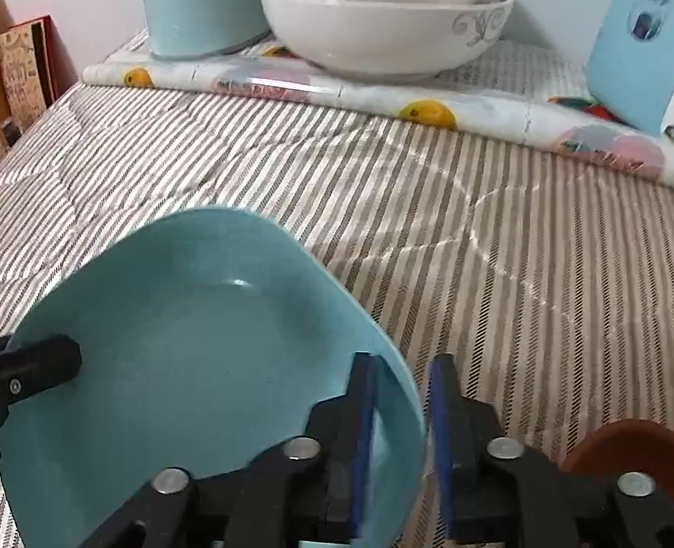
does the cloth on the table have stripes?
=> Yes, the cloth is striped.
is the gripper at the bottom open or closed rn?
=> It's open, with a gap between the two fingers.
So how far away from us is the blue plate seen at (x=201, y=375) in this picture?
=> It's 156 mm away.
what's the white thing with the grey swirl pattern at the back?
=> a white bowl
